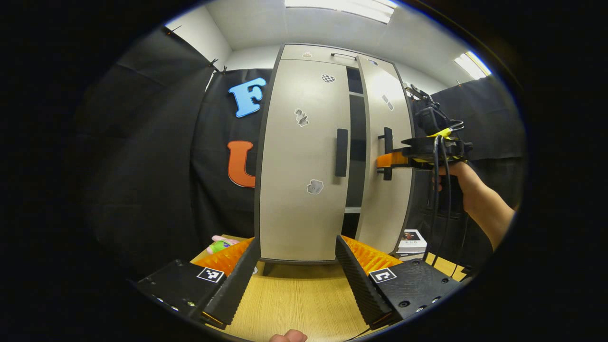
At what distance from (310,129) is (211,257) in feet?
1.281

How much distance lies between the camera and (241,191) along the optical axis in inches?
30.56

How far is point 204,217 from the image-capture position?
72.7cm

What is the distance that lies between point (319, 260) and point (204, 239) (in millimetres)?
754

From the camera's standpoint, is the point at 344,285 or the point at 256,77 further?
the point at 256,77

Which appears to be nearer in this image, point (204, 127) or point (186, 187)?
point (186, 187)

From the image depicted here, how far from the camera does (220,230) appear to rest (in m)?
0.760

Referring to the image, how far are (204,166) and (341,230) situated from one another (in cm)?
77.7

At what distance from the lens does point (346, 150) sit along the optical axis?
378 millimetres

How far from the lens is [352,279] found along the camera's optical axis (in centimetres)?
8.2

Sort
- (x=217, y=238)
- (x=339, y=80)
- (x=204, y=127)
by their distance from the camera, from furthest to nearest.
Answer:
1. (x=204, y=127)
2. (x=217, y=238)
3. (x=339, y=80)

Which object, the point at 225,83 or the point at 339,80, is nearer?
the point at 339,80

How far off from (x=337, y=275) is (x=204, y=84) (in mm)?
1354

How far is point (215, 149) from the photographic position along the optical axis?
2.448 feet

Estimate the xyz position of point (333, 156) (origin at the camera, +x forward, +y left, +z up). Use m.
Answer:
(0.407, -0.084, 0.053)

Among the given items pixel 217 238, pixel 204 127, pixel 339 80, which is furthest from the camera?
pixel 204 127

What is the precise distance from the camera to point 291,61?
1.273 feet

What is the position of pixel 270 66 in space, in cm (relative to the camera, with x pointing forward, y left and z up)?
(80.9, 23.5, 86.5)

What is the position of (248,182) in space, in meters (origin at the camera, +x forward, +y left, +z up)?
(0.785, 0.294, -0.058)

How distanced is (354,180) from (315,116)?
0.233 m

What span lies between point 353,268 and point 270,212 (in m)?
0.341

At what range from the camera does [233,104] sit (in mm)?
765

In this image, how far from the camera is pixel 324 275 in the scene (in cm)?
49.2
